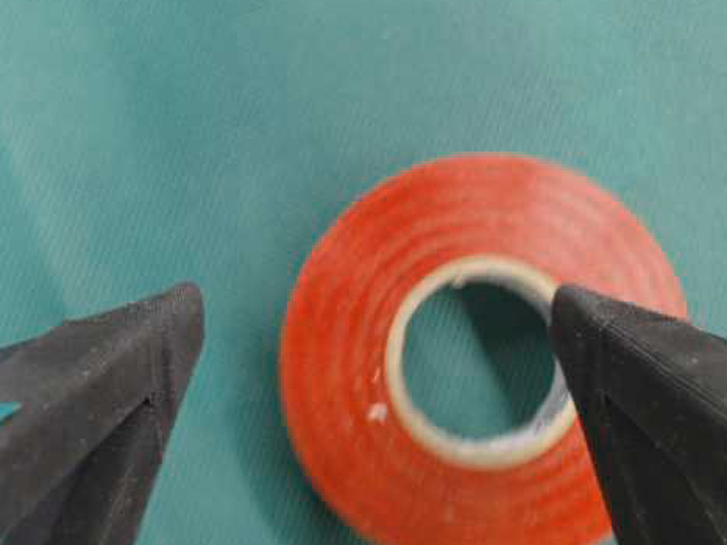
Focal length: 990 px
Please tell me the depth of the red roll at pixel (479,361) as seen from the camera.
It's roughly 19.5 centimetres from the lens.
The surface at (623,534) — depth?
Maybe 13.2 centimetres.
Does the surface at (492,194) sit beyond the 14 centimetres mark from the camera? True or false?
True.
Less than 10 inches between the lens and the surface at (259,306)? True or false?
True.
